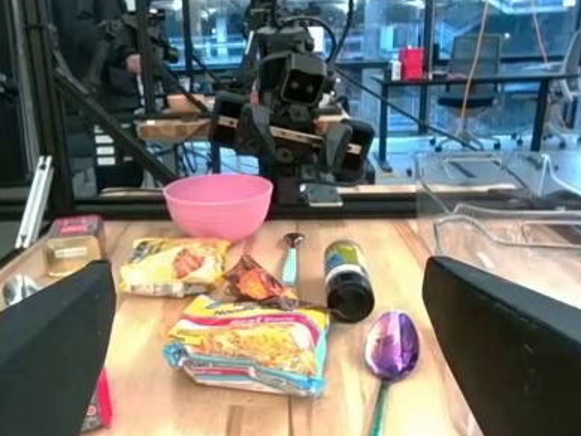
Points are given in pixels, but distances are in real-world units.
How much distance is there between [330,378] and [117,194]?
1.902 ft

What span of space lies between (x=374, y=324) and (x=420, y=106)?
4.378 metres

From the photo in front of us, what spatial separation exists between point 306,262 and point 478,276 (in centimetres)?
50.3

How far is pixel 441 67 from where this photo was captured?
4.379m

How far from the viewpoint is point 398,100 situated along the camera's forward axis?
4505 millimetres

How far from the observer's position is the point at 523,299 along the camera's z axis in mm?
92

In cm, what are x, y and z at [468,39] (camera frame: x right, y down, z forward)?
(151.7, -154.1, 432.3)

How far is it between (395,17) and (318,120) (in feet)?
13.459

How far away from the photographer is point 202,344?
0.362 m

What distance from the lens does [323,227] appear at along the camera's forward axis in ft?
2.371

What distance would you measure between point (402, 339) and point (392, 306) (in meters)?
0.097

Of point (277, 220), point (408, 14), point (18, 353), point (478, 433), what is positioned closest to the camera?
point (18, 353)

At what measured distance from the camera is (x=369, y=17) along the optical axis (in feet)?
13.991

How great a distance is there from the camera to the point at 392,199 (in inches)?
31.62

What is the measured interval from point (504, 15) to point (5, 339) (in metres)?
4.913

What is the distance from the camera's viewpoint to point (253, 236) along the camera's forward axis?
2.255 feet

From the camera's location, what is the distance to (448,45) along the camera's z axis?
434.0cm

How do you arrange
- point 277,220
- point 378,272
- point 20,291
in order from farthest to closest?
point 277,220 → point 378,272 → point 20,291

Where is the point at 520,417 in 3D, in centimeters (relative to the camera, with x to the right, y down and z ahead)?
(3.8, 3.4, 8.8)

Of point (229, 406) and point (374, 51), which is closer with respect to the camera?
point (229, 406)

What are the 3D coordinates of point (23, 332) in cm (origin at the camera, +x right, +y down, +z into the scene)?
(-3.9, 1.7, 6.8)

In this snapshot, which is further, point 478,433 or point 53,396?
point 478,433

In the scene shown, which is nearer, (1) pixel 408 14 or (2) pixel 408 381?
(2) pixel 408 381
